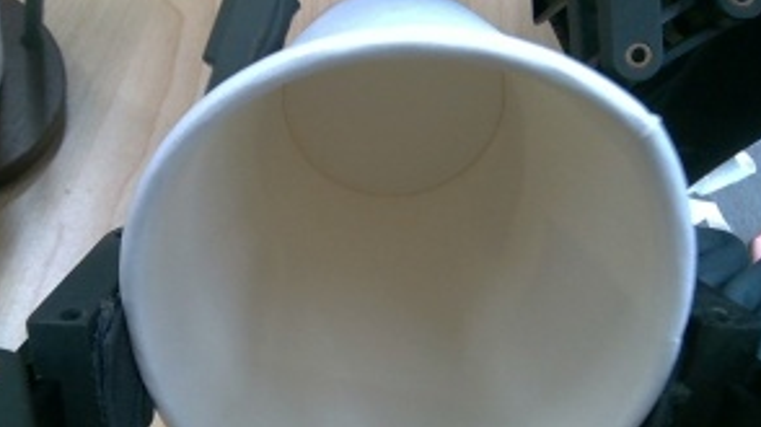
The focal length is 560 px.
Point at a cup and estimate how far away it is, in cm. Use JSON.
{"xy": [402, 285], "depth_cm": 12.1}
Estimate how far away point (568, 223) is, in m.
0.089
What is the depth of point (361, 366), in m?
0.106
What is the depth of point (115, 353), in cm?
7.6
